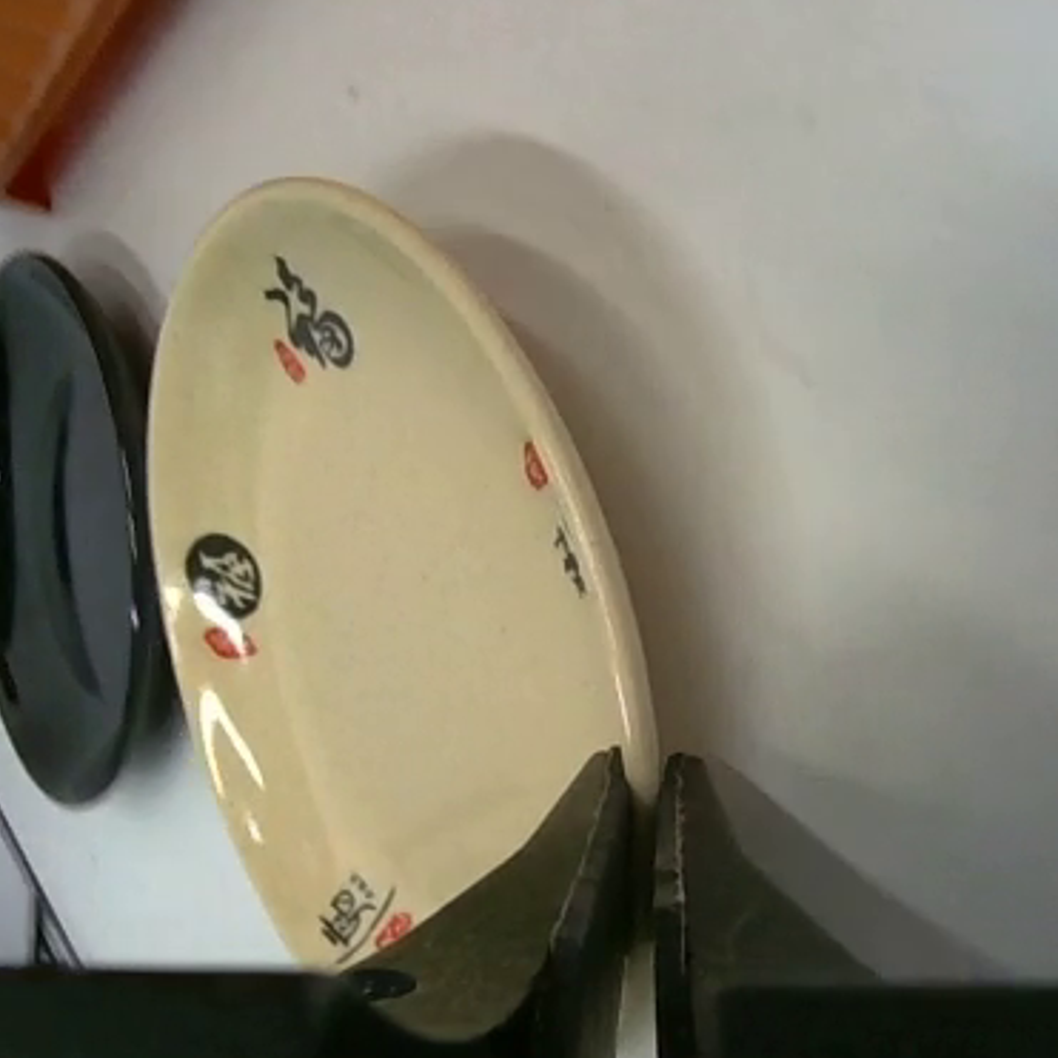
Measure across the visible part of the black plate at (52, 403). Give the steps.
Real span ≈ 14.4 cm
Opposite edges: (38, 256), (79, 799)
Span in pixels = √((79 - 38)² + (799 - 256)²) = 545 px
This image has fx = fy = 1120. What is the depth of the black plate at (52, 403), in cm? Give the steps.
Distance = focal length × real span / span in pixels = 1120 × 14.4 / 545 = 29.6 cm
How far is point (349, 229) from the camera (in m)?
0.161
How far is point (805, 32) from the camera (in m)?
0.136
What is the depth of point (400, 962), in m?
0.080
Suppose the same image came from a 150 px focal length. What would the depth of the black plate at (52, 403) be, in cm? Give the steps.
Distance = focal length × real span / span in pixels = 150 × 14.4 / 545 = 4.0 cm
